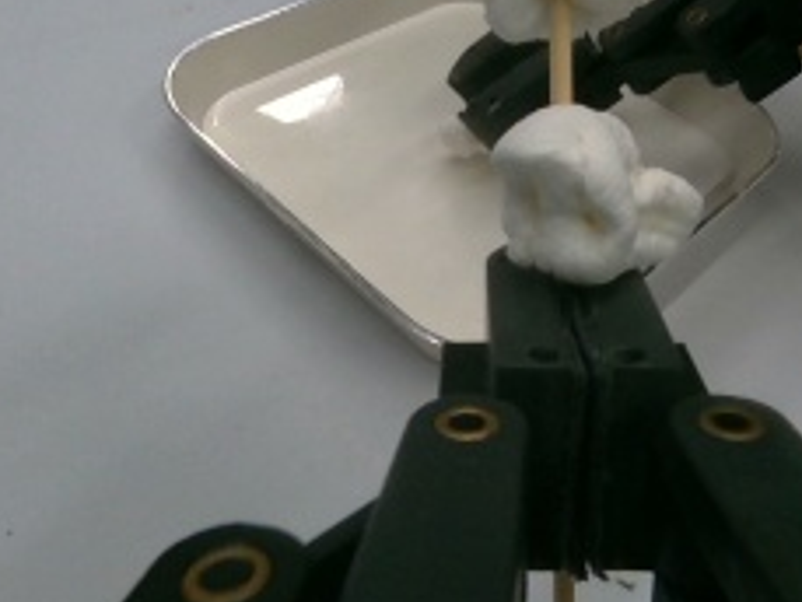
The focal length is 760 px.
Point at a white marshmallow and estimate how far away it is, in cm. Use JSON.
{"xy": [604, 215], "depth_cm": 9.2}
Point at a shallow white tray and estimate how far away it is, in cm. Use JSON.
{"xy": [309, 92], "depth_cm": 25.0}
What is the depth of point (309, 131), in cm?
23.8
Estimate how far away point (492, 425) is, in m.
0.07
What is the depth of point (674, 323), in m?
0.21
